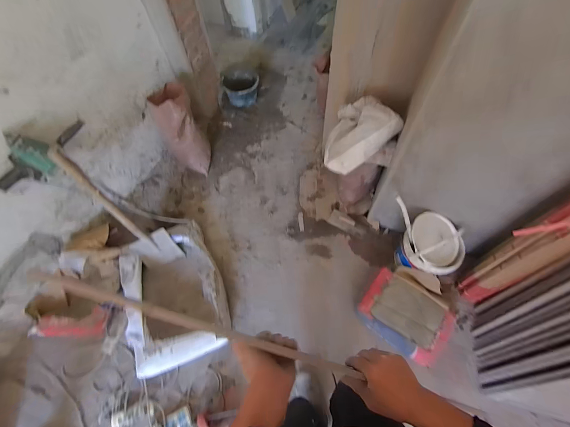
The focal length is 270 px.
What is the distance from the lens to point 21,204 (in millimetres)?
1133

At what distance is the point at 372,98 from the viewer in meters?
1.157

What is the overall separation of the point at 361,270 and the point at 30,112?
1.601 meters

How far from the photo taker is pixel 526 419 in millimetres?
1076

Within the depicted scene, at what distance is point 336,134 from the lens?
49.13 inches

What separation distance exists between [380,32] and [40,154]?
138.8cm

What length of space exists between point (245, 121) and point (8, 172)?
4.187 feet

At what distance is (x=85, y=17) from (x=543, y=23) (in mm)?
1581

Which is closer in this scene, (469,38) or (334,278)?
(469,38)

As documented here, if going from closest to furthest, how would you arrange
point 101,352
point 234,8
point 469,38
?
point 469,38 < point 101,352 < point 234,8

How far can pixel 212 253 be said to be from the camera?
143.5 centimetres

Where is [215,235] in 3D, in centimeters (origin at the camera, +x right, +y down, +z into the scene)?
(-38.3, 12.2, 148.9)

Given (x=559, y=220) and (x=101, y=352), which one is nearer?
(x=559, y=220)

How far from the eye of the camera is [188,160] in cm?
162.0

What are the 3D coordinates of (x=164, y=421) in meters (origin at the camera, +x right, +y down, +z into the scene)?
(-0.476, 0.830, 1.076)

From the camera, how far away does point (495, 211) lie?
0.995 metres

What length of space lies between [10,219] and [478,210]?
188.3 centimetres

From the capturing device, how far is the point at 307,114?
1.889m

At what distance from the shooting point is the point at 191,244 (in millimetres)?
1418

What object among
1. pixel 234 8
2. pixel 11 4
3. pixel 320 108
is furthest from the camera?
pixel 234 8

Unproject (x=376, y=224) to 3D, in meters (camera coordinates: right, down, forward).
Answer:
(0.511, 0.062, 1.473)

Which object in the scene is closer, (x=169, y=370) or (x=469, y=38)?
(x=469, y=38)

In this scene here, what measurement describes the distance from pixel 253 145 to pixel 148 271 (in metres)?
0.992
